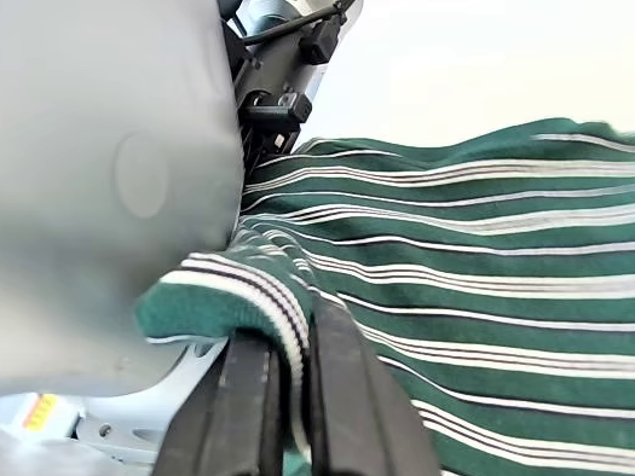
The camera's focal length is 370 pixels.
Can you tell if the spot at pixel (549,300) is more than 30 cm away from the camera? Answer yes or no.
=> no
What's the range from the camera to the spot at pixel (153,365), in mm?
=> 111 mm from the camera.
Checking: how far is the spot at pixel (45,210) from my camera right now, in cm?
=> That's 9.0 cm.
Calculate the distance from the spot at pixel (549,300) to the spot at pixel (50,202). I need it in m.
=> I get 0.151 m.
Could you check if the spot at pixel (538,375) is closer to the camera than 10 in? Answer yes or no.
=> yes
